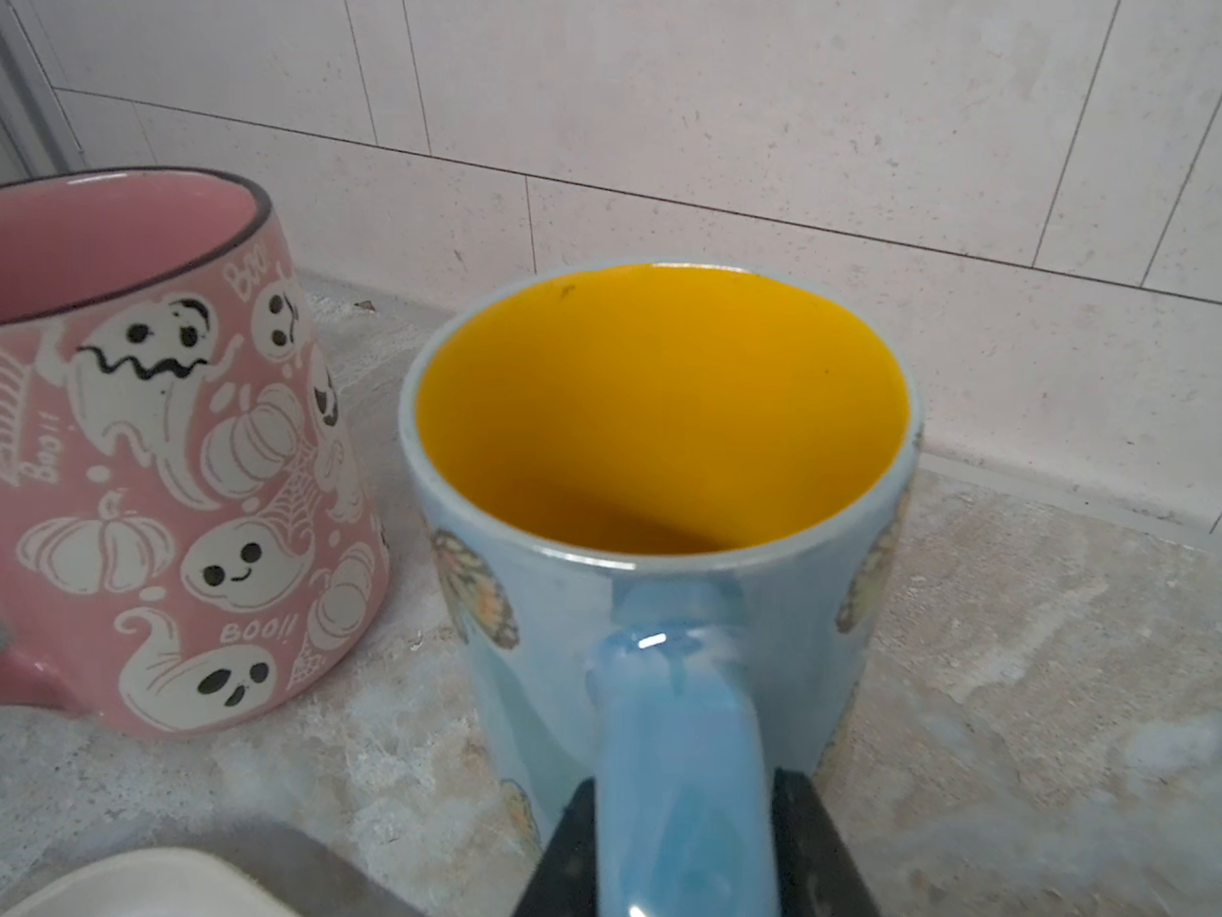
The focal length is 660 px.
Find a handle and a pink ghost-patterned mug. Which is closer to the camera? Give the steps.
Handle: at (681, 781), depth ≈ 6.9 cm
Pink ghost-patterned mug: at (51, 359), depth ≈ 11.7 cm
Depths: 6.9 < 11.7
Closer to the camera: handle
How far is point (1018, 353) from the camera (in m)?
0.276
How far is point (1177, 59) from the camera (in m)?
0.210
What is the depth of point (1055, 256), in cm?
25.3
